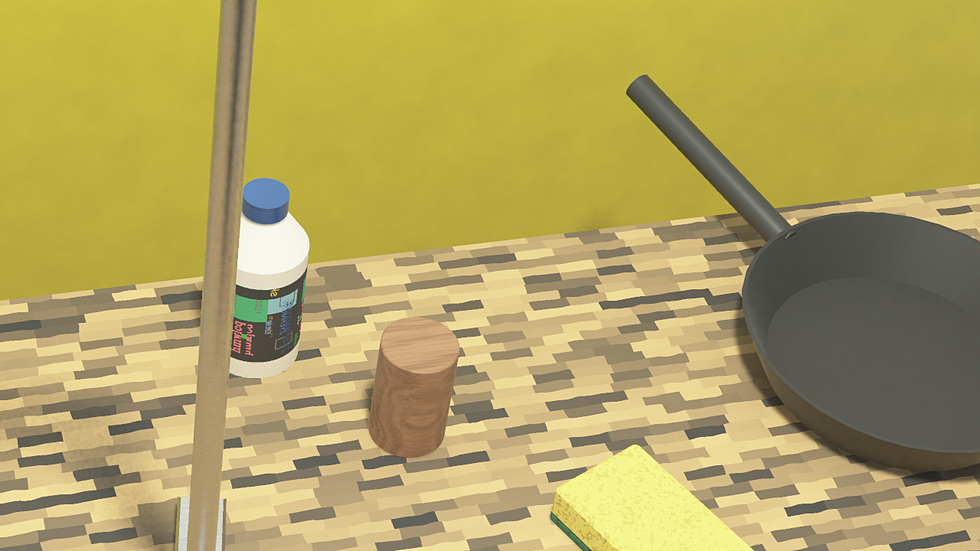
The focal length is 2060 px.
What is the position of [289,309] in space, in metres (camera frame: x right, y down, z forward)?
(-0.131, 0.022, 1.345)

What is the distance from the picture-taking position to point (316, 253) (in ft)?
5.951

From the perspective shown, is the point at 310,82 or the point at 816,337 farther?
the point at 310,82

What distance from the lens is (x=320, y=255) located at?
5.962 ft

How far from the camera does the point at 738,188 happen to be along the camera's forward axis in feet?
4.964

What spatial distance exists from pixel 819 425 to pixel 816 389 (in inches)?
2.09

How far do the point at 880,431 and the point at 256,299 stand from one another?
0.437 meters

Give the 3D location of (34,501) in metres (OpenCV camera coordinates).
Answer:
(-0.281, 0.140, 1.273)

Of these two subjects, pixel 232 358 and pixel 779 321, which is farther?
pixel 779 321

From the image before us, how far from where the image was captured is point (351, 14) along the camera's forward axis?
1644 mm

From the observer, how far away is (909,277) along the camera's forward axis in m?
1.533

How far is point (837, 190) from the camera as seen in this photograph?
1.979 metres

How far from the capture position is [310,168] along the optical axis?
1.743m

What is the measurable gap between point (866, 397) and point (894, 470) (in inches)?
2.53

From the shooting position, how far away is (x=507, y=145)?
1797 mm

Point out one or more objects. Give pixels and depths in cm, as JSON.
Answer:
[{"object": "pan", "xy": [855, 316], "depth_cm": 149.9}, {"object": "bottle", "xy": [268, 282], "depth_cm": 131.8}]

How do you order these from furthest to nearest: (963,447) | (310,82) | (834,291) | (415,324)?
(310,82), (834,291), (963,447), (415,324)

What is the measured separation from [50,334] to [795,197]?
83.6 cm
